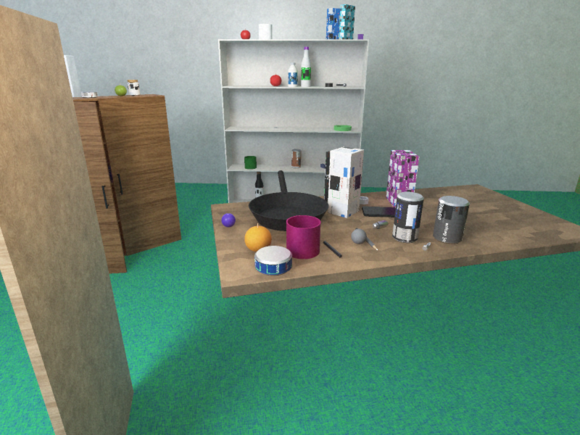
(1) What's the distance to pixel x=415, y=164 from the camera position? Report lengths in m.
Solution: 1.157 m.
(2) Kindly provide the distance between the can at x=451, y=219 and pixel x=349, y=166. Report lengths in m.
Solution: 0.311 m.
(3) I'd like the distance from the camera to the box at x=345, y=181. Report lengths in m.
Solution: 1.086 m.
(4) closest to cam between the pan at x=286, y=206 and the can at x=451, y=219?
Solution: The can.
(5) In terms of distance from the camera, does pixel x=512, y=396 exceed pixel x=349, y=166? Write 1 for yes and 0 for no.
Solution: 1
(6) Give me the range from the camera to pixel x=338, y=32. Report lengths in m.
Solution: 2.233 m.
